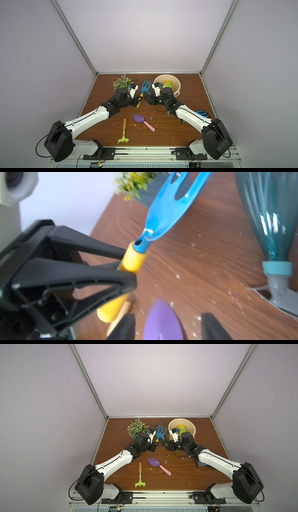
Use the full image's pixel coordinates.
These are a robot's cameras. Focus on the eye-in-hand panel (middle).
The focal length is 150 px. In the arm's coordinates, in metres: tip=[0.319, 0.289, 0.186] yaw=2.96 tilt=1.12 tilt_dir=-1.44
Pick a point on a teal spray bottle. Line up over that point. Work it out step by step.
Teal spray bottle: pixel (272, 197)
Going straight down, the gripper lands at: (224, 331)
Error right in the image ≈ 0.103 m
Error up in the image ≈ 0.136 m
Image right, in the arm's axes = (cos(yaw), sin(yaw)) = (cos(2.96), sin(2.96)) = (-0.984, 0.181)
Image up, in the arm's axes = (-sin(yaw), cos(yaw)) = (-0.181, -0.984)
Move = error right * image right + error up * image up = 0.103 * (-0.984, 0.181) + 0.136 * (-0.181, -0.984) = (-0.126, -0.115) m
New position = tip + move = (0.319, 0.289) + (-0.126, -0.115) = (0.193, 0.174) m
Length of the move = sqrt((-0.126)^2 + (-0.115)^2) = 0.171 m
Lined up before moving (within 0.02 m)? 0.171 >= 0.02, so no
